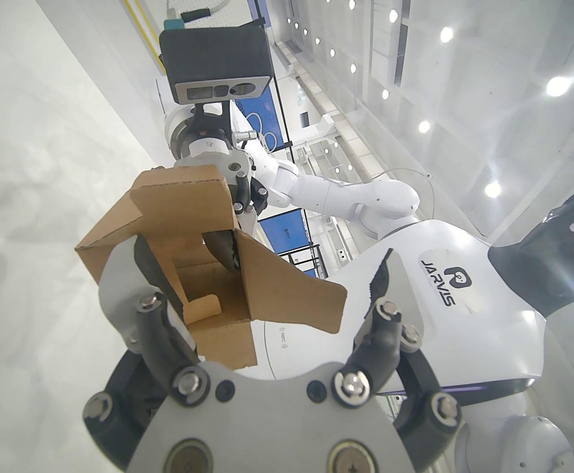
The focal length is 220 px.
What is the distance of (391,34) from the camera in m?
3.50

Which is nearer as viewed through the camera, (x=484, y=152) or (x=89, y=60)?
(x=89, y=60)

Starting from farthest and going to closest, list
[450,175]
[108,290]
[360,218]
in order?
1. [450,175]
2. [360,218]
3. [108,290]

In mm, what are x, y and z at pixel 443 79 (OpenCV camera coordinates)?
(2691, -2575, 3165)

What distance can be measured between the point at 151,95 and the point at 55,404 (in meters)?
2.50

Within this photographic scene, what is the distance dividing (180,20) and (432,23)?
4893 millimetres

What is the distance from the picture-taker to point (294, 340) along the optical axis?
1.334 ft

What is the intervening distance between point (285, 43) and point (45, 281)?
28.434ft

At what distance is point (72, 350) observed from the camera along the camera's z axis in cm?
25.9

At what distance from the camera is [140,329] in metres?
0.07

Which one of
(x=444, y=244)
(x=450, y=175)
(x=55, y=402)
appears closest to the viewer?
(x=55, y=402)

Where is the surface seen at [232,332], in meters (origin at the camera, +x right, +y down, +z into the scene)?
(-0.030, 0.066, 0.153)

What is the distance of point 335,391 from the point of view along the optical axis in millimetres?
54

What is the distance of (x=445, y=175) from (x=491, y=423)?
189.20 inches

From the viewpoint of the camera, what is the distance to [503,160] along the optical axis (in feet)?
9.42

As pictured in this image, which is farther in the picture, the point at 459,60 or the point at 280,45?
the point at 280,45

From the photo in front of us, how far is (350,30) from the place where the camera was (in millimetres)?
4296

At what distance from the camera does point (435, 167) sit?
3951mm

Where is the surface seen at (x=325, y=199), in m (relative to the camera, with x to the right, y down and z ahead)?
(0.122, -0.098, 0.508)

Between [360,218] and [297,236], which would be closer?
[360,218]

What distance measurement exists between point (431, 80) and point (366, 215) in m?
4.55

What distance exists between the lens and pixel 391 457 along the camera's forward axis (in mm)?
44

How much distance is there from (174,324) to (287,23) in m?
8.61
